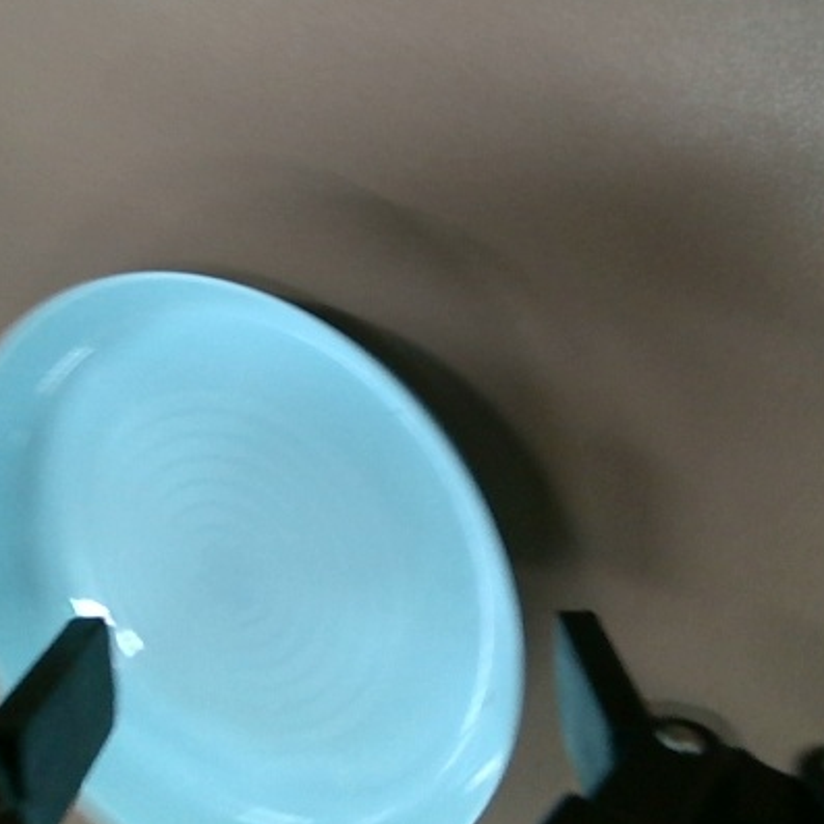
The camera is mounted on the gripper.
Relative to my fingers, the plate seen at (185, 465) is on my left.
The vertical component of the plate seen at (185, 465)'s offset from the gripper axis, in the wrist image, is 0.014 metres up.
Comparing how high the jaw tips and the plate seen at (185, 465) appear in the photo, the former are lower.
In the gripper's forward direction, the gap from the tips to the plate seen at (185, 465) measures 0.075 metres.
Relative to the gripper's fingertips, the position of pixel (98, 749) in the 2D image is lower.
